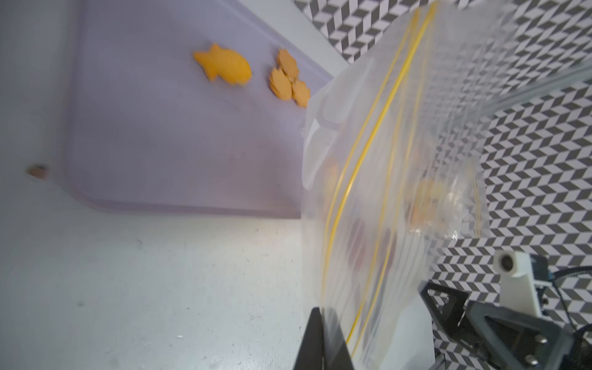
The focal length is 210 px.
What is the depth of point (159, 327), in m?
0.18
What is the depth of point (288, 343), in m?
0.27
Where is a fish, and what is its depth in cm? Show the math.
Location: (224, 67)
Endpoints: (206, 77), (240, 54)
Span in the image = √((240 − 206)² + (77 − 54)²) = 41 px
True span ≈ 5.3 cm
Distance = focal length × true span ÷ span in the image = 210 × 5.3 ÷ 41 = 27.1 cm
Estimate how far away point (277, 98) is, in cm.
32.5
